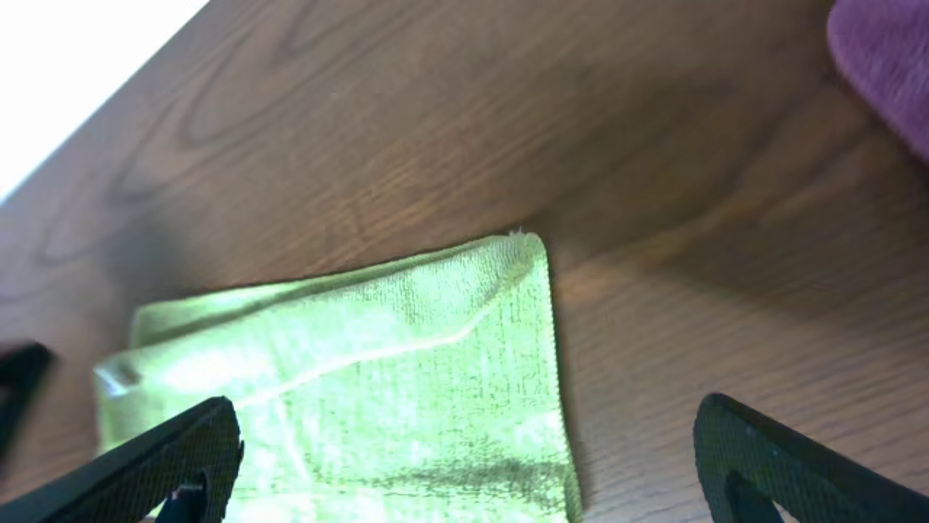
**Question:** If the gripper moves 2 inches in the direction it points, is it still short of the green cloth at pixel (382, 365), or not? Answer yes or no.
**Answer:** yes

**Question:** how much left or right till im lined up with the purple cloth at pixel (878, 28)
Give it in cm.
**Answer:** 15.0 centimeters to the right

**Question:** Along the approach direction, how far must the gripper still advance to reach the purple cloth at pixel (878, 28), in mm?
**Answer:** 118 millimeters

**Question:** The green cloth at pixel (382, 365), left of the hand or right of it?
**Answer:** left

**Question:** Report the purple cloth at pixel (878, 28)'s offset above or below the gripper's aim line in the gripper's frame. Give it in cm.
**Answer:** 7.7 centimeters up

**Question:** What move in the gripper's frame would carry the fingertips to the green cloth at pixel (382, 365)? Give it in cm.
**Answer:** 4.1 centimeters to the left, then 7.9 centimeters down, then 12.5 centimeters forward

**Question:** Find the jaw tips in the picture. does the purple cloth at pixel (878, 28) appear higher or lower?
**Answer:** higher

